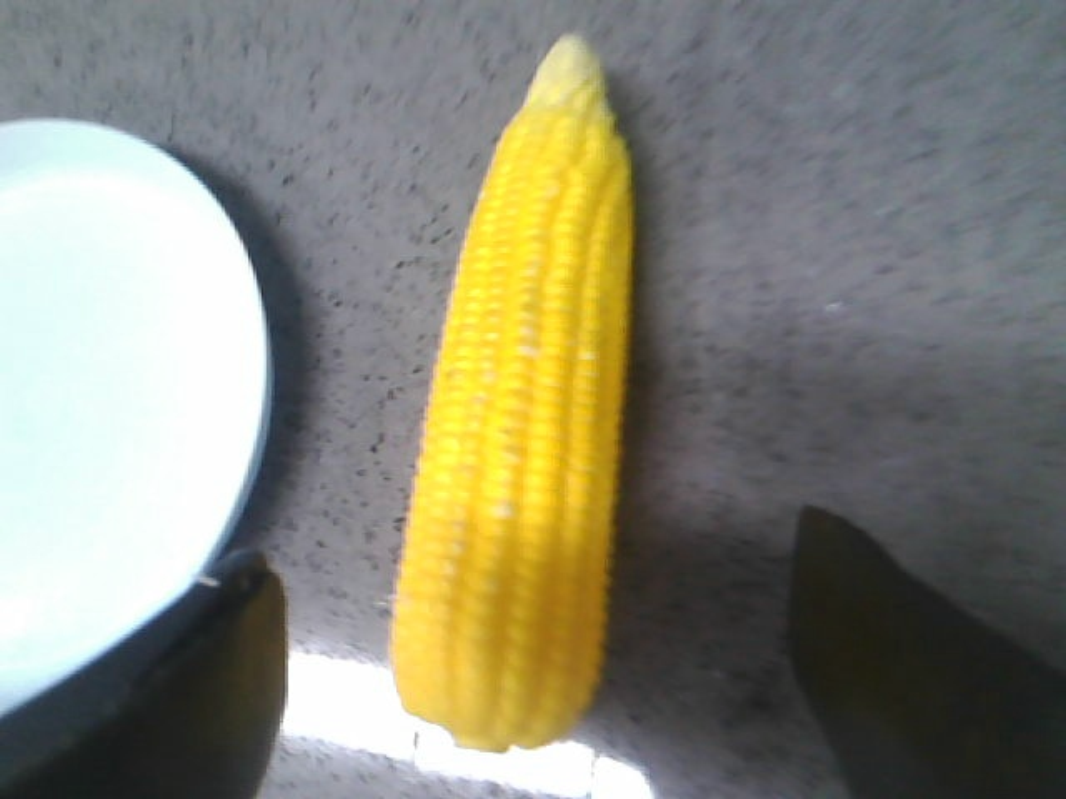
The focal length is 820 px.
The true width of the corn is 4.6cm.
